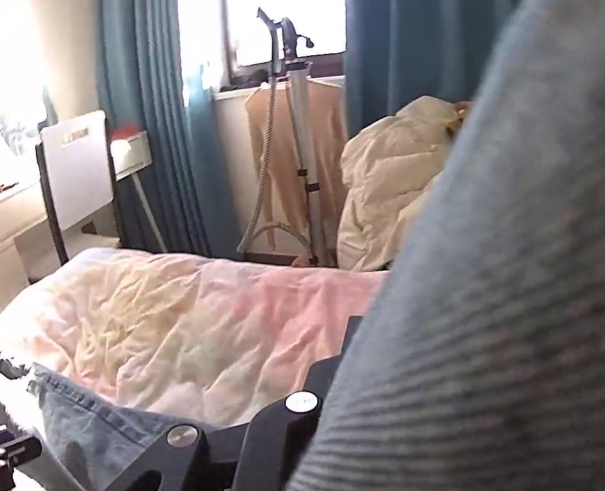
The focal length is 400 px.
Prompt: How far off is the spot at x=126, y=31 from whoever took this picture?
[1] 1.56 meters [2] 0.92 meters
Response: 1

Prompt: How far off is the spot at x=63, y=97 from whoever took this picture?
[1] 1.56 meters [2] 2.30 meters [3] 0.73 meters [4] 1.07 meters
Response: 1

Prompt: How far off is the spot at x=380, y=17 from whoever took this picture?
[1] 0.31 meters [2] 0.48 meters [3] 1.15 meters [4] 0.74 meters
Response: 3

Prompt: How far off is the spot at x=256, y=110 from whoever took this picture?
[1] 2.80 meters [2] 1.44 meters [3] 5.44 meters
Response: 2

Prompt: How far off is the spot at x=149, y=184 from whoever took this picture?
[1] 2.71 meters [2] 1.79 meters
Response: 2

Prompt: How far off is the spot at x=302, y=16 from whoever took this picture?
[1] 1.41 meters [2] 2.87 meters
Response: 1

